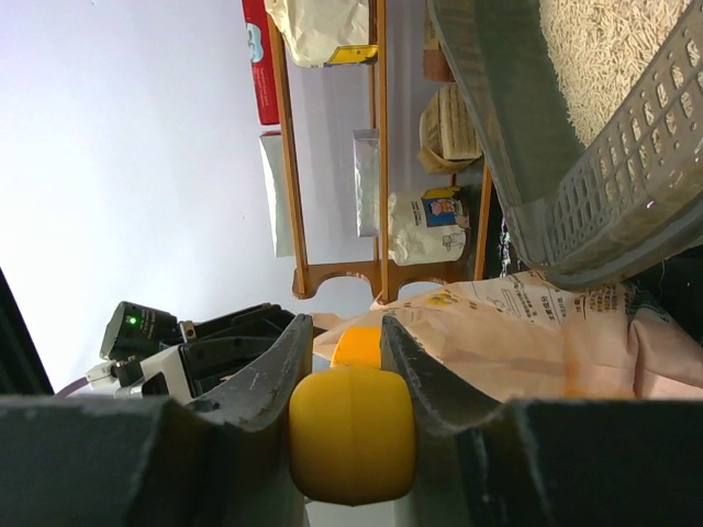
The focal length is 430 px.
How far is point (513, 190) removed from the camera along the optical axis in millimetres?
333

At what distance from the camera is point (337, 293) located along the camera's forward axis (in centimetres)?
93.1

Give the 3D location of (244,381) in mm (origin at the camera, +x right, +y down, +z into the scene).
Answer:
(-23, 23, 87)

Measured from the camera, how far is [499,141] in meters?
0.358

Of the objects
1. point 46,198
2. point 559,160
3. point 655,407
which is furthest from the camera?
point 46,198

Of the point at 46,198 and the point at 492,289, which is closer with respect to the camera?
the point at 492,289

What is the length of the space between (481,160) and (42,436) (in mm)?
641

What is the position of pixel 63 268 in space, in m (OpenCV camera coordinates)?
(-0.607, 0.001, 0.883)

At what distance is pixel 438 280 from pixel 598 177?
20.14 inches

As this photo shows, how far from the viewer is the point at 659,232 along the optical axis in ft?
0.663

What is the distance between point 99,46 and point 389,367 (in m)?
0.818

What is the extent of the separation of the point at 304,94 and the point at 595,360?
63.7 cm

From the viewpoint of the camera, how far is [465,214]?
2.148ft

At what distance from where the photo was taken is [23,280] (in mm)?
892

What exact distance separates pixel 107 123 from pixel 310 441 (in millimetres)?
851

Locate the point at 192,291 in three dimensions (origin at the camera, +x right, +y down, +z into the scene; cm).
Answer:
(-35.1, 5.0, 92.3)

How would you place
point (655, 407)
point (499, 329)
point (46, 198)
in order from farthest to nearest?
1. point (46, 198)
2. point (499, 329)
3. point (655, 407)

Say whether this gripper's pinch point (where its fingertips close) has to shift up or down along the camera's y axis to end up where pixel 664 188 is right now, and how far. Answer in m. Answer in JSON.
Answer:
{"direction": "up", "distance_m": 0.054}

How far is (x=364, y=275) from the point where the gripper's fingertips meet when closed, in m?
0.619

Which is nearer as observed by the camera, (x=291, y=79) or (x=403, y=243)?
(x=403, y=243)

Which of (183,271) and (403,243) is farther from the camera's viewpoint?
(183,271)

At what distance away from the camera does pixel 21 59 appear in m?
0.695

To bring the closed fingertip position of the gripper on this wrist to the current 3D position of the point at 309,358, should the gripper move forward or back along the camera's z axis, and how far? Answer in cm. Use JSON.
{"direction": "back", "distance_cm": 3.6}

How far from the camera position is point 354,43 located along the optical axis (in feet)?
1.779

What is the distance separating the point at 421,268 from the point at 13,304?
0.901 metres

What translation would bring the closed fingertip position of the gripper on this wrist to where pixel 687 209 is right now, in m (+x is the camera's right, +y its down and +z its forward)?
(0.146, -0.045, 0.036)

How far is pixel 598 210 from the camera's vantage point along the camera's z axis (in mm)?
234
